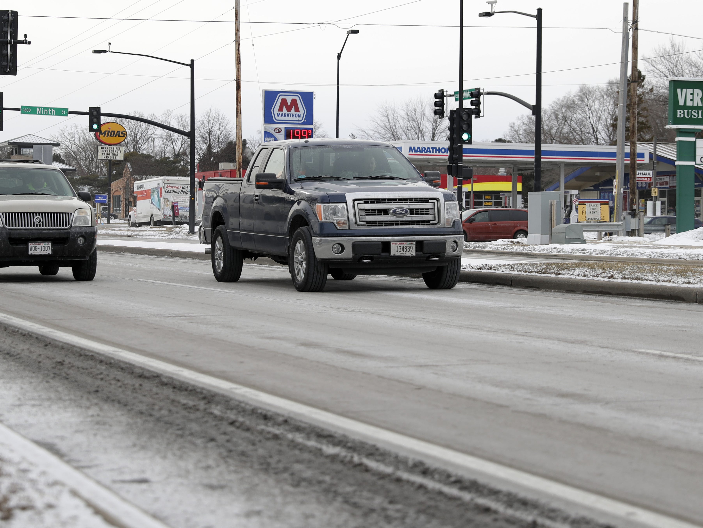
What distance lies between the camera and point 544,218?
32.2m

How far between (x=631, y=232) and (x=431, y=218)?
28658 millimetres

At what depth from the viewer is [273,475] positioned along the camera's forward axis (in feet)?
13.1

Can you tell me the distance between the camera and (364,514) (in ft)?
11.4

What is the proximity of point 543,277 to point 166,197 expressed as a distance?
56.2m

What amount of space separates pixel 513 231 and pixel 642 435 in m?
34.2

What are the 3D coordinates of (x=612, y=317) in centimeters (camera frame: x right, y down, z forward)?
(271, 55, 1038)

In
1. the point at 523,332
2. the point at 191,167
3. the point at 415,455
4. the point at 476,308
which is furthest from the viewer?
the point at 191,167

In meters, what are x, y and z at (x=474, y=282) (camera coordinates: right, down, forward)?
(1.95, 0.30, 15.85)

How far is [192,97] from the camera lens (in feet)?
149

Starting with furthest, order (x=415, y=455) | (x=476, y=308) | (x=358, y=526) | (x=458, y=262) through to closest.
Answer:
(x=458, y=262)
(x=476, y=308)
(x=415, y=455)
(x=358, y=526)

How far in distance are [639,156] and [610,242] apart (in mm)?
29636

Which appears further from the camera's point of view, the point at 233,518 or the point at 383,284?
the point at 383,284

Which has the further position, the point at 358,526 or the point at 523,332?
the point at 523,332

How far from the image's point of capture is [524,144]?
2429 inches

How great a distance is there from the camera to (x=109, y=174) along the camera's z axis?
68579 millimetres

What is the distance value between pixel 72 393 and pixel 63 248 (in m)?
9.52

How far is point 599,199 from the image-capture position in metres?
68.6

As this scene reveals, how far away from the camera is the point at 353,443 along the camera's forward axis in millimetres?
4507

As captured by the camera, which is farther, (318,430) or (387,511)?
(318,430)

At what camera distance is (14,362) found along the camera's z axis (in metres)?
6.79

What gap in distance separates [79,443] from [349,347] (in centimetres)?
350

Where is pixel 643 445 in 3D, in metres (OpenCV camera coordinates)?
(1.35, 0.84, 4.62)
